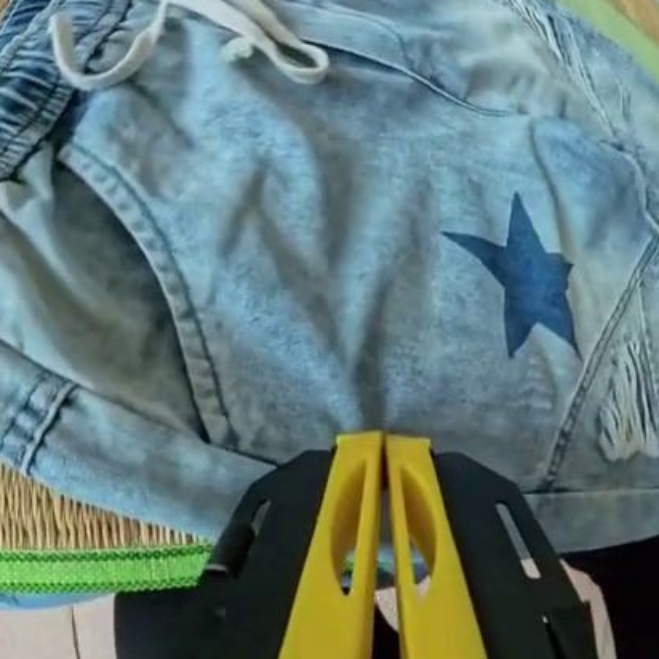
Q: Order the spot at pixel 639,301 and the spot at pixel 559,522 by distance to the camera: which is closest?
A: The spot at pixel 559,522.
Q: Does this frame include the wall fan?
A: No.
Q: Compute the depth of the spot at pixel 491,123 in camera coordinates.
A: Approximately 27.2 cm.
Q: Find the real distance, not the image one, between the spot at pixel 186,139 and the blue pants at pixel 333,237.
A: Approximately 7.5 cm.
